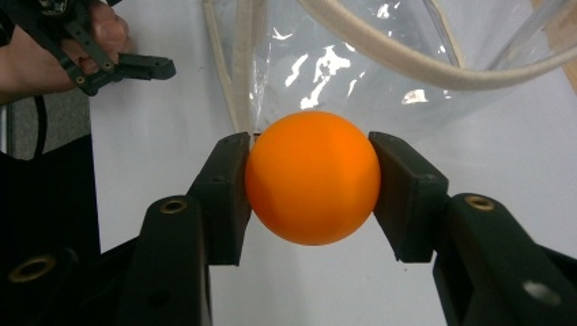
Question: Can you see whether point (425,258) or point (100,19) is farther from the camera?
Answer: Point (100,19) is further.

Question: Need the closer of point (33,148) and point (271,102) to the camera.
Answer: Point (271,102).

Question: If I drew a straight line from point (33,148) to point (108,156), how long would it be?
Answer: 37.1 inches or so.

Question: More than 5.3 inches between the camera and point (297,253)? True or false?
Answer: True.

